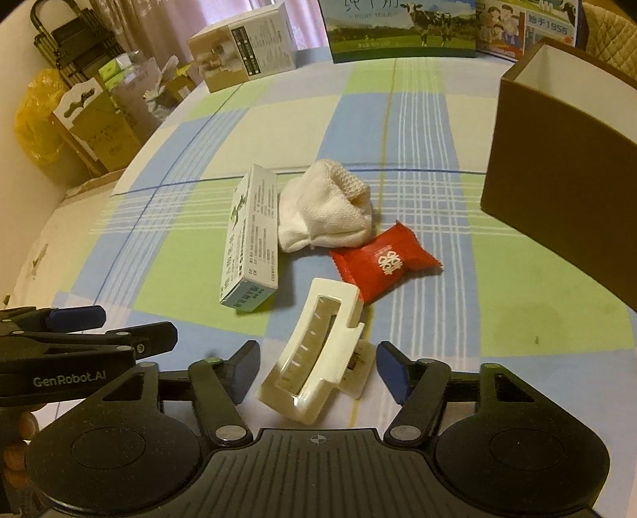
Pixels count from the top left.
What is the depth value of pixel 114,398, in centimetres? Somewhere near 6.4 centimetres.
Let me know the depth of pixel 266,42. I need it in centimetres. Roughly 41.0 centimetres from the viewpoint.
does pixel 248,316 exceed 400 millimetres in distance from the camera No
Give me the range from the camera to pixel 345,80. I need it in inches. Pixel 345,80 sits about 15.6 inches away.
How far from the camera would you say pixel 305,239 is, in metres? It's about 0.221 metres away.
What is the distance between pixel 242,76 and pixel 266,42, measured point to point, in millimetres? It's about 88 millimetres.
